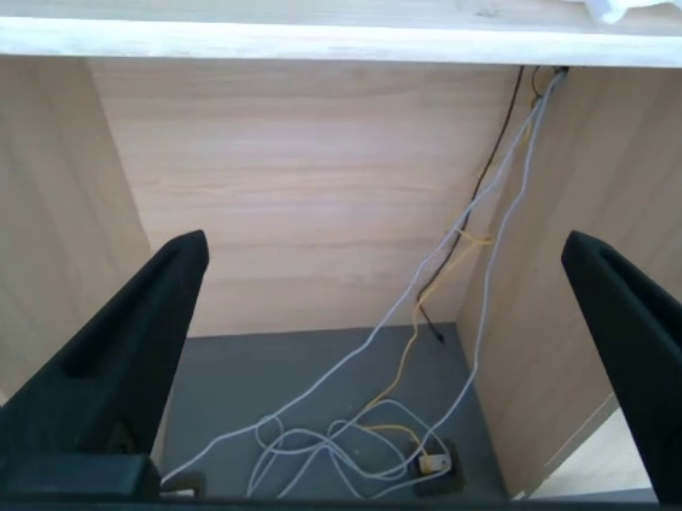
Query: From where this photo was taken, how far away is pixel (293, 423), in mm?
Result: Estimated at 1085 mm.
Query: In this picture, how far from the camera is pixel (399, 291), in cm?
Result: Somewhere near 117.7 cm.
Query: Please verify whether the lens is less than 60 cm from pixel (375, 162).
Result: No.
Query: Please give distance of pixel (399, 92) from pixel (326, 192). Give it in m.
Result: Looks like 0.238 m.
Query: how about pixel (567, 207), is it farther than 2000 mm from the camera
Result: No.
